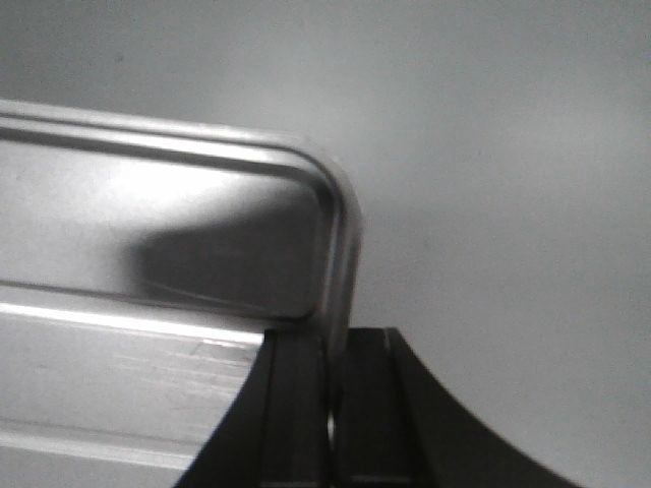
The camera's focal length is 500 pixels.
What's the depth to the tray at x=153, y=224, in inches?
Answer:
4.8 in.
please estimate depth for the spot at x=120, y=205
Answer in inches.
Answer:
4.8 in.
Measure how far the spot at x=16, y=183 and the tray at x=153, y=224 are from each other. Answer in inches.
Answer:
1.4 in.
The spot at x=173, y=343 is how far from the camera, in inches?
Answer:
5.2 in.
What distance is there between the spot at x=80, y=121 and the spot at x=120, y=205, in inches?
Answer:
0.8 in.
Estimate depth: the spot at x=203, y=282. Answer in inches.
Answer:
4.9 in.
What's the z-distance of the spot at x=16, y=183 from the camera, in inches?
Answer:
4.9 in.
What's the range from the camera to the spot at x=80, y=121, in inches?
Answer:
4.6 in.
